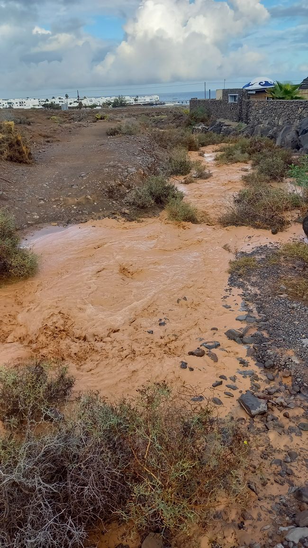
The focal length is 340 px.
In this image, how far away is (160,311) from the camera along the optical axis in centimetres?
538

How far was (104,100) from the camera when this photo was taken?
77.8m

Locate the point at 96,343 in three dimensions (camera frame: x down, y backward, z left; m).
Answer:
(0.97, -4.71, 0.80)

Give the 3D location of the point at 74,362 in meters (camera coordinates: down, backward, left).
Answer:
(1.14, -4.36, 1.03)

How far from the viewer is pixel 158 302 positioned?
18.4 feet

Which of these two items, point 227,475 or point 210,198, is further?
point 210,198

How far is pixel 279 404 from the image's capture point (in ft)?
11.3

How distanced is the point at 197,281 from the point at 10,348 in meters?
3.32

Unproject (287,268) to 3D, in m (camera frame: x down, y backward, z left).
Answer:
(-0.11, -6.16, -2.44)

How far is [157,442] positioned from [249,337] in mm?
2492

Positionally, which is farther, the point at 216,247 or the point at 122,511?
the point at 216,247

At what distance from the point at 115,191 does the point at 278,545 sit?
29.7 feet

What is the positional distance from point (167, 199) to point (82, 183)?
2.61m

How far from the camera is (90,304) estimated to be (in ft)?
18.4

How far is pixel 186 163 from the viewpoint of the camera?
44.8 feet

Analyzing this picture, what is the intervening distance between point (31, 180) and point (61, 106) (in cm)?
3311

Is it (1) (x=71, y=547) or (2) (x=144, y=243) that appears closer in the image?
(1) (x=71, y=547)

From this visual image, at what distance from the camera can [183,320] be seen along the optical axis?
511 cm

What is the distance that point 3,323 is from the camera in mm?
5113

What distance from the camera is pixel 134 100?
76375 millimetres

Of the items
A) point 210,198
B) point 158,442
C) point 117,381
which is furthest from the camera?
point 210,198

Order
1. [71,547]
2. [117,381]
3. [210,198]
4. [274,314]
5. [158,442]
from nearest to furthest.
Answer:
[71,547]
[158,442]
[117,381]
[274,314]
[210,198]

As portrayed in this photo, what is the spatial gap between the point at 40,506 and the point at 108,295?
12.8 feet
